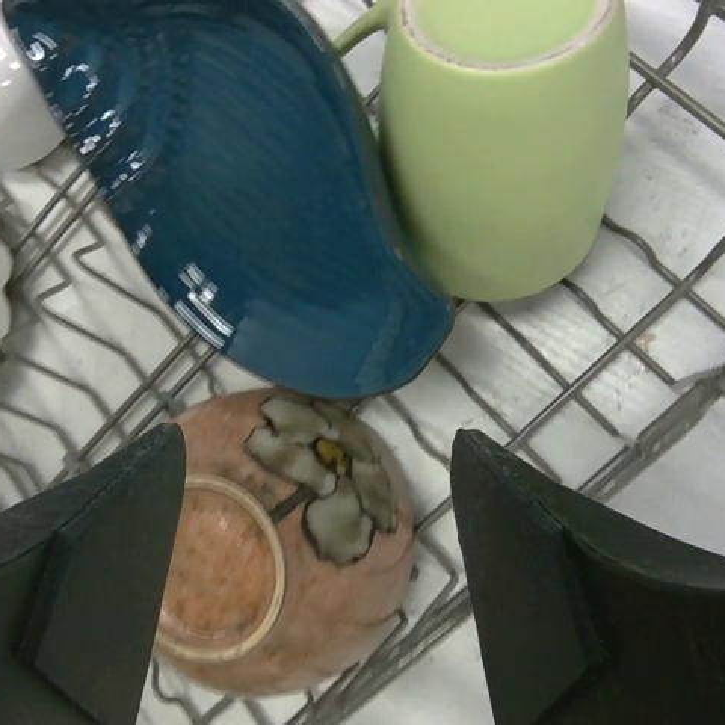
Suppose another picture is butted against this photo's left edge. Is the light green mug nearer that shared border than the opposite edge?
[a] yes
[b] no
[b] no

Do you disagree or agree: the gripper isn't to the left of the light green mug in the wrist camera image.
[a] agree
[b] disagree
[b] disagree

